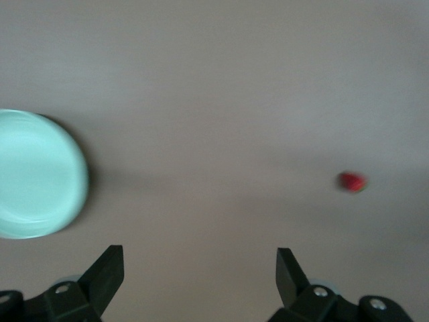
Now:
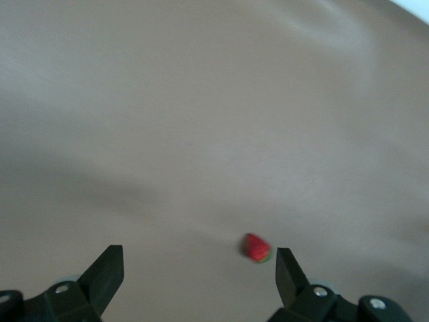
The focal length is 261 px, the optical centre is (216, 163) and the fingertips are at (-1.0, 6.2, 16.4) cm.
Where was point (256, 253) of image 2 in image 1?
[353, 185]
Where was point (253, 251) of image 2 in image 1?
[350, 185]
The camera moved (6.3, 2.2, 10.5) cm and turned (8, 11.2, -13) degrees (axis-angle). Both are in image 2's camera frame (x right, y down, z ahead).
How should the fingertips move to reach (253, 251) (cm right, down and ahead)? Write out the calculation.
Match in image 1: (350, 185)
Lens distortion: small
With the camera's turn undone = (350, 185) rotated by (-8, -11.2, 13) degrees = (282, 242)
Parallax in x = 282 - 253 = 29 px
Pixels from centre = 282 - 216 = 66 px
Depth = (focal length × move right - pixels from centre × move ahead) / parallax = (261 × 6.3 - 66 × 10.5) / 29 = (1644.3 - 693) / 29 = 951.3 / 29 = 32.8 cm
Right of the camera = (x - centre x) × depth / focal length = (253 - 216) × 32.8 / 261 = 4.6 cm
Down from the camera = (y - centre y) × depth / focal length = (251 - 163) × 32.8 / 261 = 11.1 cm
Offset = (right, down, depth) - fingertips = (4.6, 11.1, 32.8) - (-1.0, 6.2, 16.4) = (5.6, 4.9, 16.4) cm
Would the fingertips close on that exact spot? no
